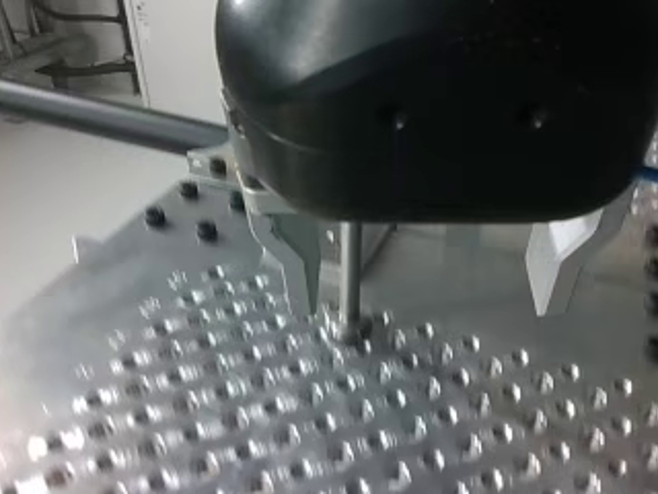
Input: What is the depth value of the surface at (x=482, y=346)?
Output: 25.4 centimeters
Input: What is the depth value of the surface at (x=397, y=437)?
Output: 21.7 centimeters
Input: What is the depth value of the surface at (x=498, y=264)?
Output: 29.9 centimeters
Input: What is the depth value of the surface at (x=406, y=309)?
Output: 27.2 centimeters
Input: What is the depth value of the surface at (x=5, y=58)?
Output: 194.1 centimeters
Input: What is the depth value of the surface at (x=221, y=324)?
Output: 26.5 centimeters
